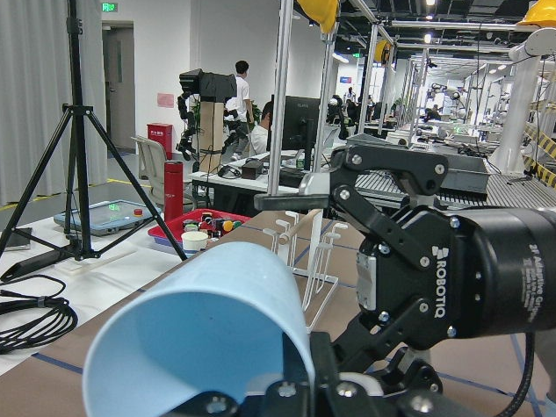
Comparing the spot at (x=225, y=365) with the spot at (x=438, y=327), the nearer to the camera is the spot at (x=225, y=365).
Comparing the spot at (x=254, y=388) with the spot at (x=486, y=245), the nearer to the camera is the spot at (x=254, y=388).
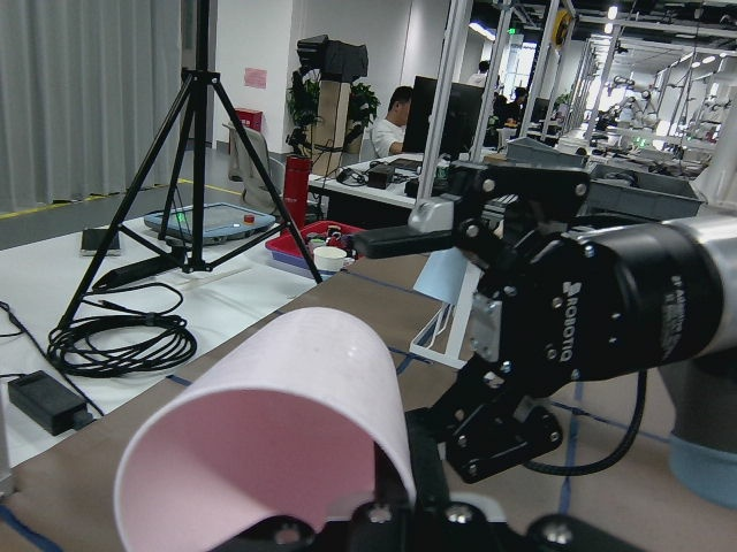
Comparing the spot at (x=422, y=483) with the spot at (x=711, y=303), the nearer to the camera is the spot at (x=422, y=483).
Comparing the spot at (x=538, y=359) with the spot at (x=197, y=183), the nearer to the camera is the spot at (x=538, y=359).
